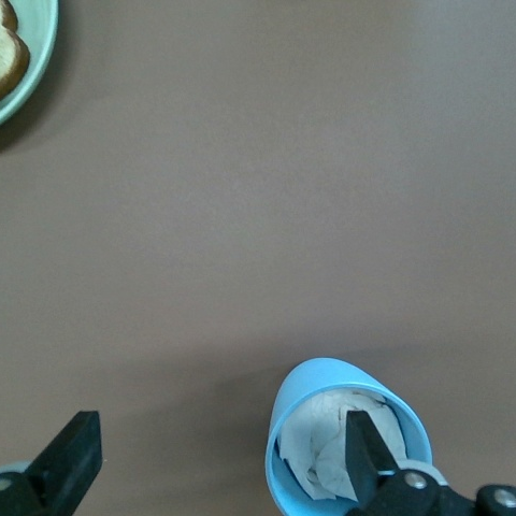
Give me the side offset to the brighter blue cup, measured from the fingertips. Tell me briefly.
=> About 6.1 centimeters right.
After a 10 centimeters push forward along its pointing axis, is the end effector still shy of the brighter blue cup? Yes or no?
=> no
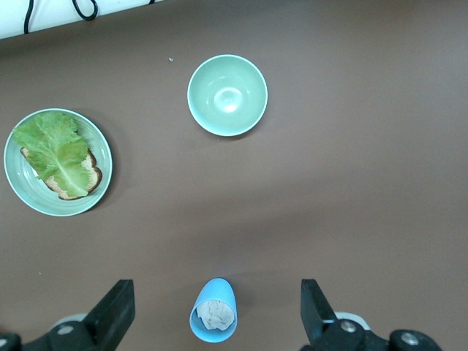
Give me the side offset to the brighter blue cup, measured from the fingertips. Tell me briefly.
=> About 2.5 centimeters left.
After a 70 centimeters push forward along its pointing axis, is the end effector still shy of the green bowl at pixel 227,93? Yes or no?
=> no
